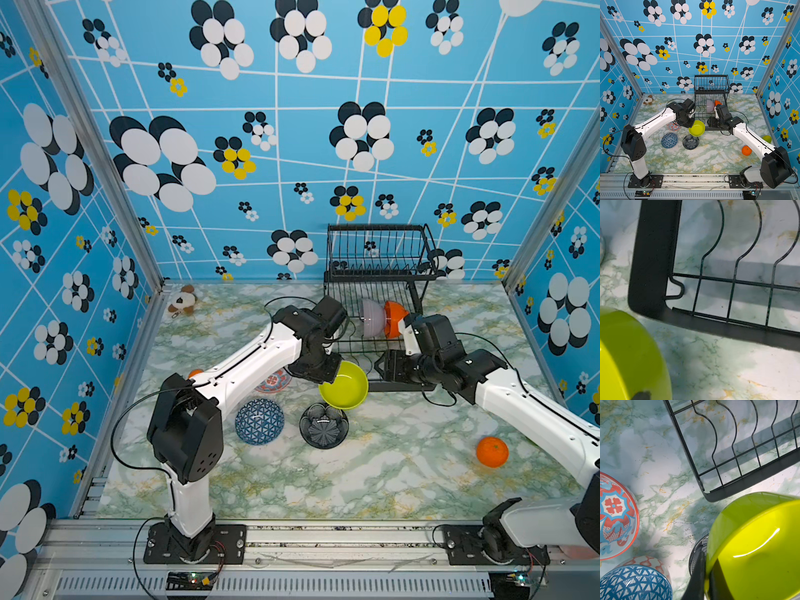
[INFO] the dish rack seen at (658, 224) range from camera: 24.5 centimeters
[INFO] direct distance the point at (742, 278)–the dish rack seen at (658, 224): 9.2 centimeters
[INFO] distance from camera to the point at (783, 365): 24.3 centimeters
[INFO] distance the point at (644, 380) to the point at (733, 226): 16.2 centimeters
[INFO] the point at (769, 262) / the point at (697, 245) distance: 7.8 centimeters
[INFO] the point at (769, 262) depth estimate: 24.3 centimeters
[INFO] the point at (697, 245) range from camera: 28.0 centimeters
